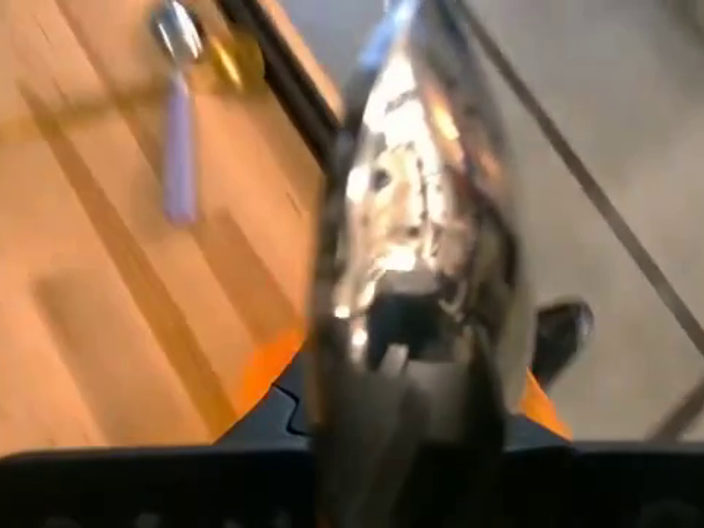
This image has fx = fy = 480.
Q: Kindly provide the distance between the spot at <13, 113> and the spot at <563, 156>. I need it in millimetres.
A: approx 1740 mm
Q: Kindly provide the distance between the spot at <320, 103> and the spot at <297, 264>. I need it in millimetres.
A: approx 112 mm
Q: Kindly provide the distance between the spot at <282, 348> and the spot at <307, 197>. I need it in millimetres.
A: approx 101 mm
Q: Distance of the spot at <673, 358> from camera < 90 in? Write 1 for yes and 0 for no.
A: 1
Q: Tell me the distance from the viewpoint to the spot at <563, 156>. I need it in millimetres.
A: Estimated at 1699 mm.
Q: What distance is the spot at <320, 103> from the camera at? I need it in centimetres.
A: Depth: 31.7 cm.
